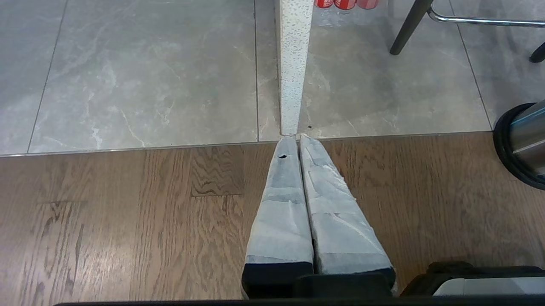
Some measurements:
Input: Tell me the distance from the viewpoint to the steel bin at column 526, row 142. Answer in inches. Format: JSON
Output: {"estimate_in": 25.7}
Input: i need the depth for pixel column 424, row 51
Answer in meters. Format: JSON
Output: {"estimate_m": 0.796}
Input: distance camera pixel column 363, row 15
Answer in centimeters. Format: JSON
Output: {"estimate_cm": 84.5}
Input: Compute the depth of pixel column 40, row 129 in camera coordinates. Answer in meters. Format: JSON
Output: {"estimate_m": 0.741}
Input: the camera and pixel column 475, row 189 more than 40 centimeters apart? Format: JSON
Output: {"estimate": true}
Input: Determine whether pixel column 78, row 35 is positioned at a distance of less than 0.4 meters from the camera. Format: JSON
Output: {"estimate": false}
